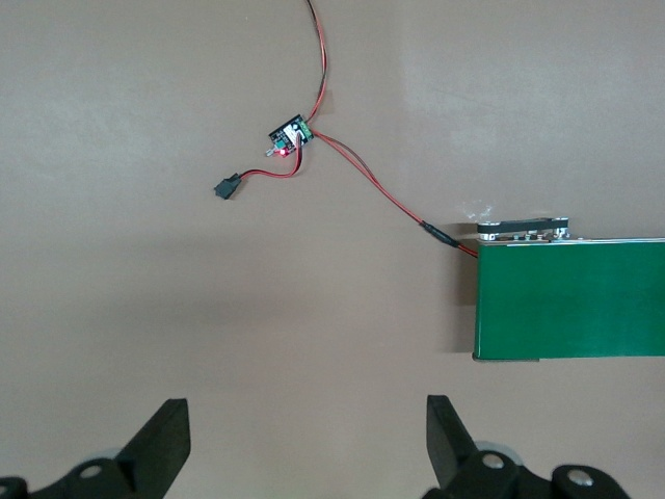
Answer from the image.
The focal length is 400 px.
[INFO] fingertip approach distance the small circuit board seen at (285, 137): 0.373 m
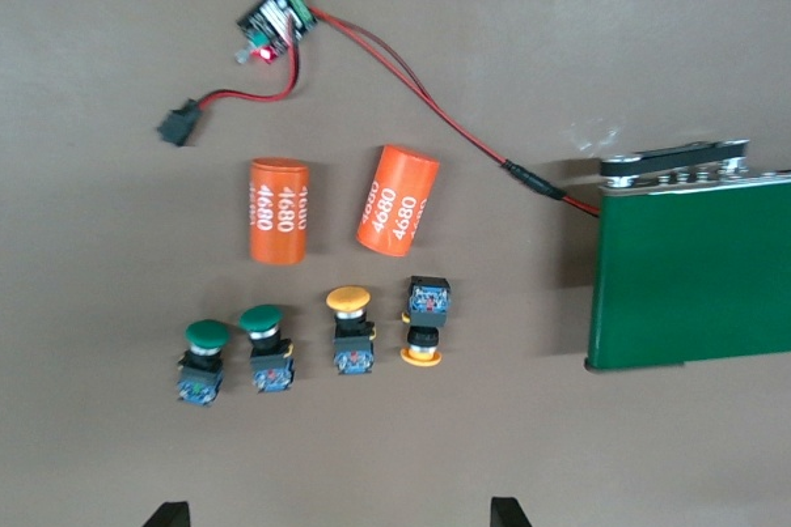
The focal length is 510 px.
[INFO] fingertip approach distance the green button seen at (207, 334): 0.303 m
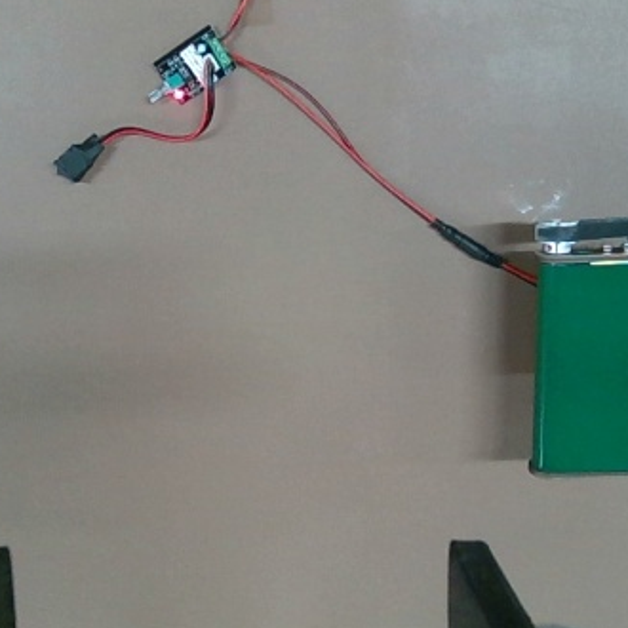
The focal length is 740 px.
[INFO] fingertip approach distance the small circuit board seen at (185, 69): 0.374 m
